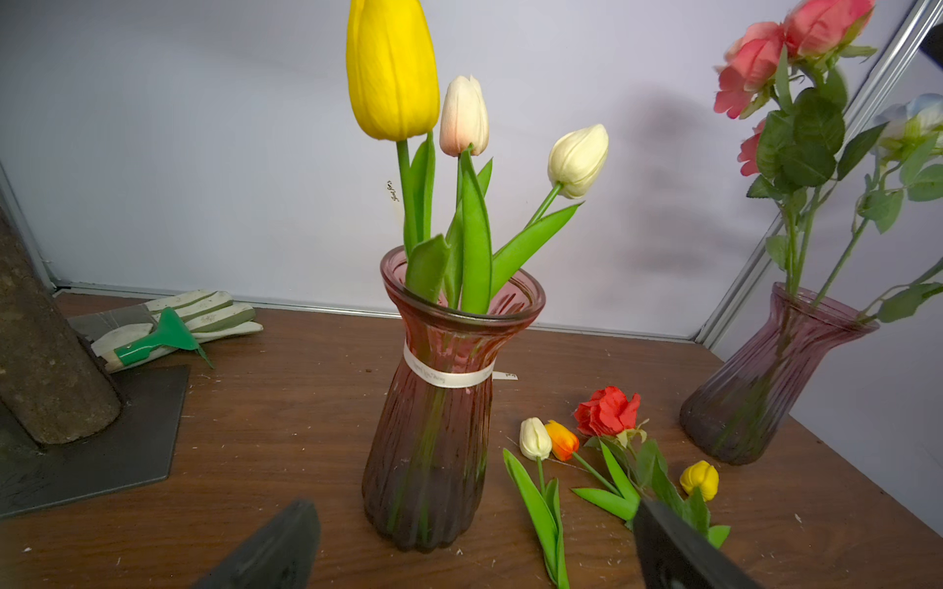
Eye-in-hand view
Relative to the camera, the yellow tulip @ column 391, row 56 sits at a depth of 5 inches.
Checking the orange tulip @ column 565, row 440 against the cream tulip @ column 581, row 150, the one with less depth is the cream tulip.
